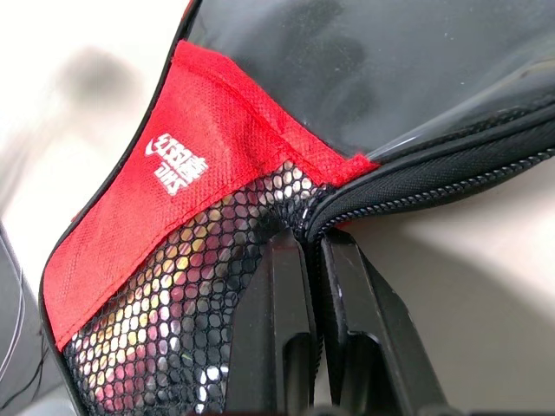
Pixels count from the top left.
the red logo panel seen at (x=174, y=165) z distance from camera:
0.114 metres
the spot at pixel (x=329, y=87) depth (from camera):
0.109 metres
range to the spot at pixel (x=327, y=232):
0.085 metres
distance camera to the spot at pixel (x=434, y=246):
0.090 metres
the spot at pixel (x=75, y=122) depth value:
0.211 metres
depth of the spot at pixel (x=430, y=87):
0.091 metres
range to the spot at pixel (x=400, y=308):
0.066 metres
